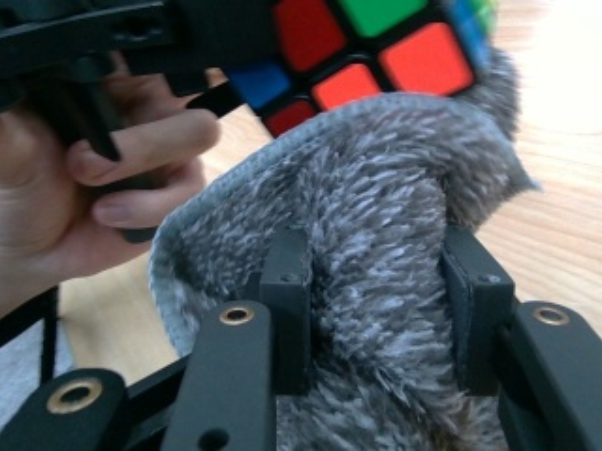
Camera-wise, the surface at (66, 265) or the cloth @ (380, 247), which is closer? The cloth @ (380, 247).
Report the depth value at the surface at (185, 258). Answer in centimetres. 10.6 cm.
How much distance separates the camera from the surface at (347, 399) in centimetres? 8.0 cm.
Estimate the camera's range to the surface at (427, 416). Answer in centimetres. 7.7 cm.
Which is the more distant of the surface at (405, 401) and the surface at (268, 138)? The surface at (268, 138).
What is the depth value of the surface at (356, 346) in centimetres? 7.9 cm.
